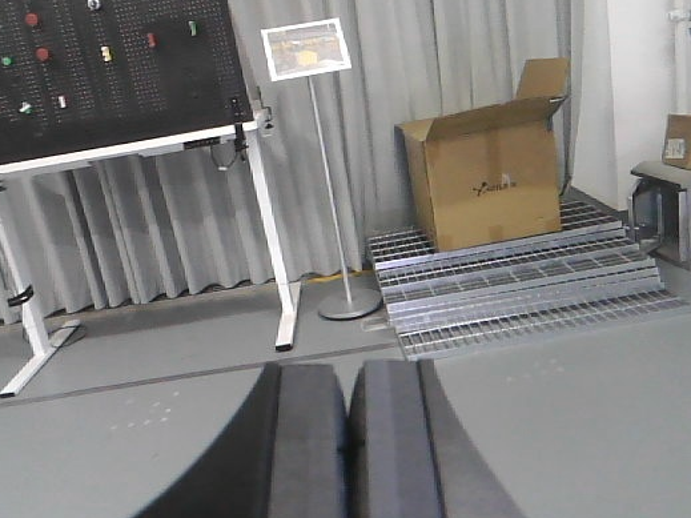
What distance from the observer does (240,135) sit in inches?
88.00

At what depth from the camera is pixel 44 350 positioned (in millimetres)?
2754

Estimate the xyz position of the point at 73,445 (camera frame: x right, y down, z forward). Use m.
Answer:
(-0.837, 0.575, 2.068)

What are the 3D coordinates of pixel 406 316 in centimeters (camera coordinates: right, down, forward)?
(21.9, 20.4, 235.4)

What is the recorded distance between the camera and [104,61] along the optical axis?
218.7 cm

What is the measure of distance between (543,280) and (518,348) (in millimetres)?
306

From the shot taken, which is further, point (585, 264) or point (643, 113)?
point (643, 113)

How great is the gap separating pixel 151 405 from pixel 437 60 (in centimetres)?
189.4

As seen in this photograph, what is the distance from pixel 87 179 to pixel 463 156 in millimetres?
1683

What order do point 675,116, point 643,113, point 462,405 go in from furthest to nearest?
point 643,113, point 675,116, point 462,405

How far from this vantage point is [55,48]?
2.17m

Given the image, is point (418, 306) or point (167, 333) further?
point (167, 333)

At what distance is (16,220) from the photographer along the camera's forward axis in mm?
3036

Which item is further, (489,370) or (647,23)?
(647,23)

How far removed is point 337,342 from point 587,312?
2.934 ft

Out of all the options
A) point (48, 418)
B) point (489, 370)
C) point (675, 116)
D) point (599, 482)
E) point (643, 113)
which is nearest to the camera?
point (599, 482)

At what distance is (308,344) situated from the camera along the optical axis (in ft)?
8.12

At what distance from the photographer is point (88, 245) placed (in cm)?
305.7

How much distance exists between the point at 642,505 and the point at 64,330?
2.45 meters

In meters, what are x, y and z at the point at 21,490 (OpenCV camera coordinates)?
(-0.904, 0.647, 1.880)

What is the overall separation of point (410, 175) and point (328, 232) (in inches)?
18.58

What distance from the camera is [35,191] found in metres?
3.00

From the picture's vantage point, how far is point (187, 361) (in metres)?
2.50
